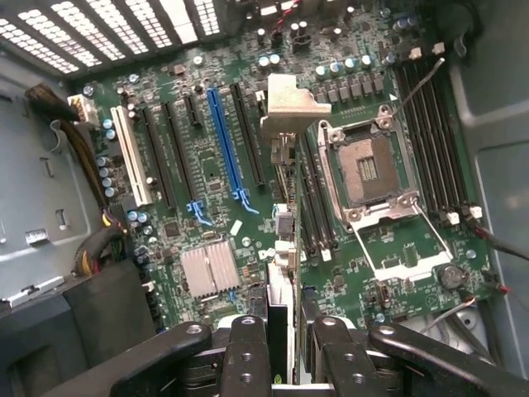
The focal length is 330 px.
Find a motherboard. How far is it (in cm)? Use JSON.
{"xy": [384, 196], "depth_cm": 28.9}
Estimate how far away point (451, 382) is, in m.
0.081
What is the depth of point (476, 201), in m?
0.291
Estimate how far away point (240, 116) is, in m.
0.278
